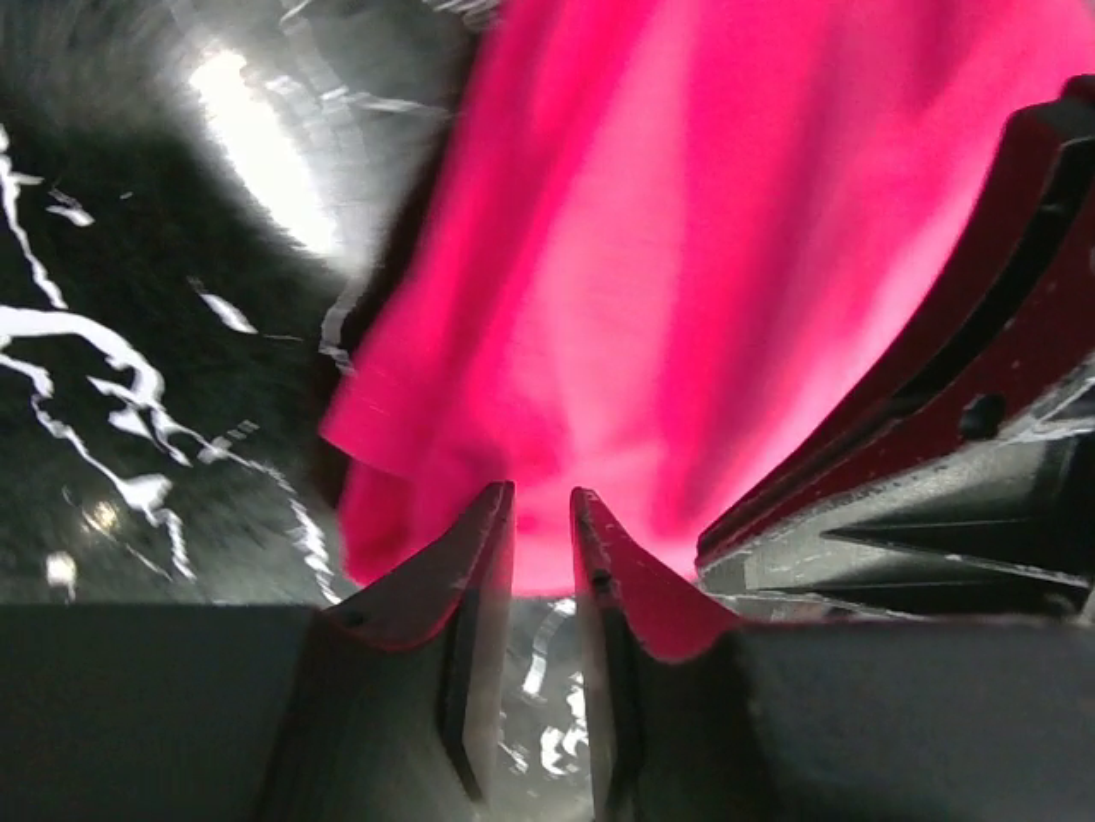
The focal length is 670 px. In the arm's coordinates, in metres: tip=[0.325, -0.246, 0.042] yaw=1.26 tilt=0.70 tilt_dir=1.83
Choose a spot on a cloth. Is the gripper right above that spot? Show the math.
Cloth: pixel (702, 204)
Spot straight below the gripper: (506, 472)
Offset right in the image ≈ 0.055 m
Offset up in the image ≈ 0.057 m
Image right, in the arm's axes = (cos(yaw), sin(yaw)) = (cos(1.26), sin(1.26)) = (0.306, 0.952)
Image up, in the arm's axes = (-sin(yaw), cos(yaw)) = (-0.952, 0.306)
Move = offset right × image right + offset up × image up = 0.055 × (0.306, 0.952) + 0.057 × (-0.952, 0.306) = (-0.037, 0.070) m
New position = tip + move = (0.325, -0.246) + (-0.037, 0.070) = (0.288, -0.176) m
Length of the move = √((-0.037)² + 0.070²) = 0.079 m
Lined up (within 0.02 m)? 0.079 ≥ 0.02, so no
